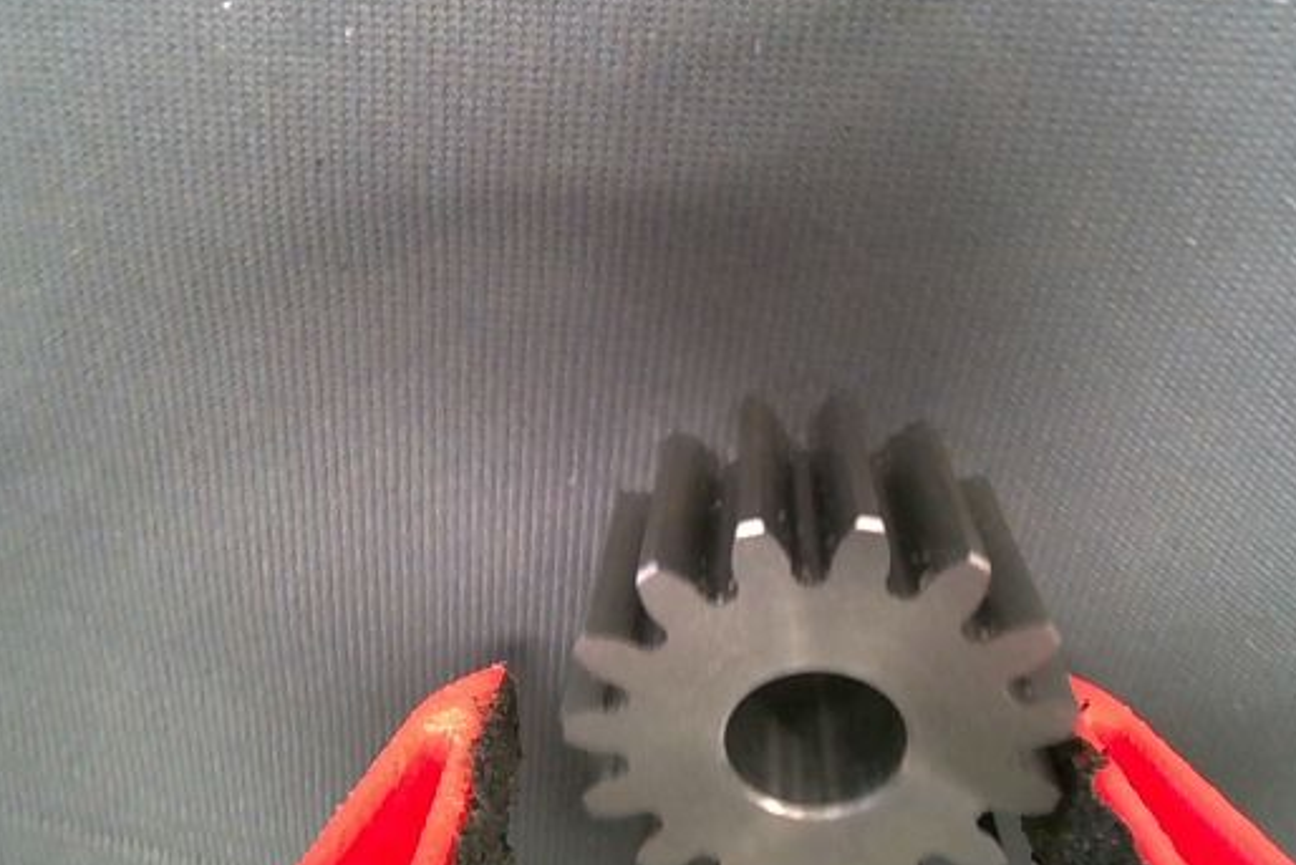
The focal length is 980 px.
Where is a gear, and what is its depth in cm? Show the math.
Position in the image: (765, 737)
Edge pixels: (590, 611), (1072, 719)
Size in pixels = √((1072 - 590)² + (719 - 611)²) = 494 px
Real size ≈ 4.0 cm
Depth = focal length × real size / size in pixels = 980 × 4.0 / 494 = 7.9 cm
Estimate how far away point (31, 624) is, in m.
0.11
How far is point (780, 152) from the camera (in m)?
0.08
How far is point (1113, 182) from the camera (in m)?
0.08
